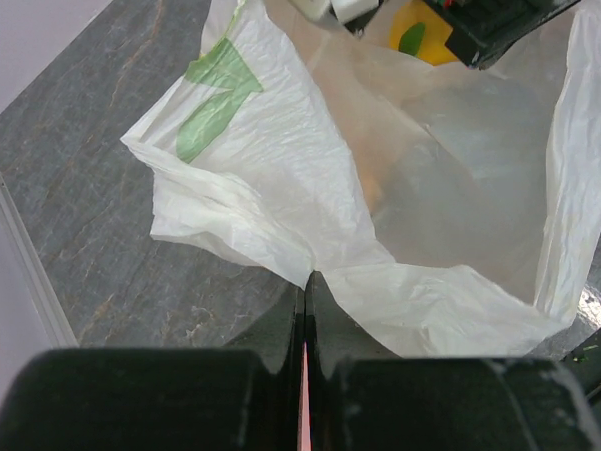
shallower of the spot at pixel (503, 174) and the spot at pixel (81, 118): the spot at pixel (503, 174)
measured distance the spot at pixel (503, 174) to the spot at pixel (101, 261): 44 centimetres
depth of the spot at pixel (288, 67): 17 centimetres
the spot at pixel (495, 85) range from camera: 32 centimetres
